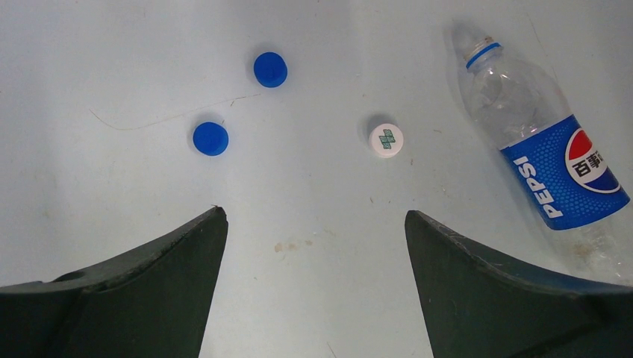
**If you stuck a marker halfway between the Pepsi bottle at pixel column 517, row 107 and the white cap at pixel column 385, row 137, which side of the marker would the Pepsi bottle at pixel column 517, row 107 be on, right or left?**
right

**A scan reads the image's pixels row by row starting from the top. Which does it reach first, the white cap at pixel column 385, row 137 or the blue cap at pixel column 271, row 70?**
the blue cap

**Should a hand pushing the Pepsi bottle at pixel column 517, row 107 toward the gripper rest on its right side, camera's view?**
yes

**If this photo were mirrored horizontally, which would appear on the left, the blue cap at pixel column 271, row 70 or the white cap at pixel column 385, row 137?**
the white cap

